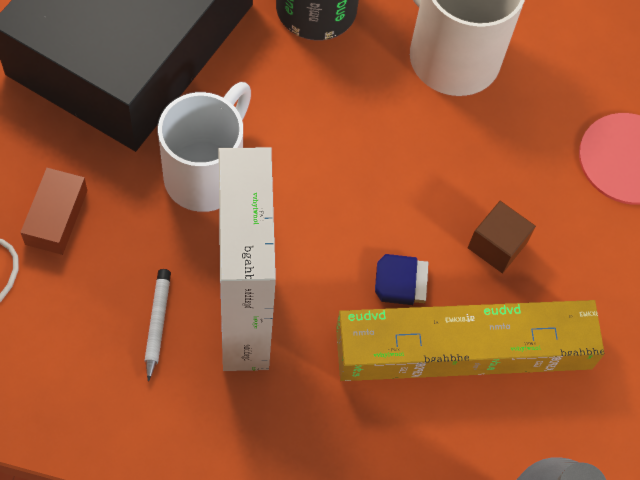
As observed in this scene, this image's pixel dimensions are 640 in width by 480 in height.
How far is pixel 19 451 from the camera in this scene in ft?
3.051

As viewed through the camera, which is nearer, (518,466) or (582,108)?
(518,466)

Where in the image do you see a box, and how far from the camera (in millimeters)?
[468, 340], 949 millimeters

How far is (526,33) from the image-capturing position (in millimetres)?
1120

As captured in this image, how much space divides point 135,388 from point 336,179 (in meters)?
0.246

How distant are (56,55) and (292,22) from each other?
216 millimetres

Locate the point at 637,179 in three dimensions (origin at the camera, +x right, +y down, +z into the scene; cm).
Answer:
(27.4, -5.2, 105.8)

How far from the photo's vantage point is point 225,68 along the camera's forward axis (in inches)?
42.69

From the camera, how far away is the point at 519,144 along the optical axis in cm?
107.0

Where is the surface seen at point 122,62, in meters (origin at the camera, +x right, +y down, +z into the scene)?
(-0.159, -0.143, 0.990)

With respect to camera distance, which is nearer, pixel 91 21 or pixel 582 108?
pixel 91 21

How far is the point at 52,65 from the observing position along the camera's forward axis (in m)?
0.993

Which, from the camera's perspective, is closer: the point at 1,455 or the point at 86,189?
the point at 1,455

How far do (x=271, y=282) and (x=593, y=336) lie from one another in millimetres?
292

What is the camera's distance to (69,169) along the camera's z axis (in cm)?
103.3

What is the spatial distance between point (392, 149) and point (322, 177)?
0.067m

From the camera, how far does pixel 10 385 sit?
951 mm

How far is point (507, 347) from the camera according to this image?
3.113ft
